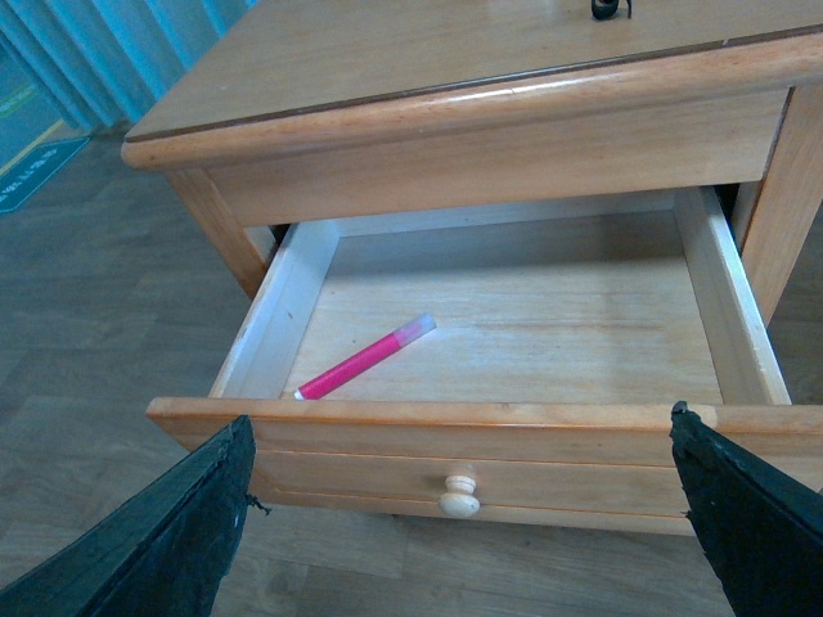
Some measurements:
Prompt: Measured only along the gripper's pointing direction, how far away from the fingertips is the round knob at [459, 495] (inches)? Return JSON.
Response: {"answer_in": 4.8}

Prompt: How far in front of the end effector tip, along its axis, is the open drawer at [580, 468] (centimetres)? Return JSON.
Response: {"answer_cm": 11.7}

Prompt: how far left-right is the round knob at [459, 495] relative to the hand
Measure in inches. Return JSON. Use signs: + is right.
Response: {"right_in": 0.7}

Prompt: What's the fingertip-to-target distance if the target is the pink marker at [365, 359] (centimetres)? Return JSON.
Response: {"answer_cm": 32.5}

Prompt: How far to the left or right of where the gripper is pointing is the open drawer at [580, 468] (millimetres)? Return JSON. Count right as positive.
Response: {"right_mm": 81}

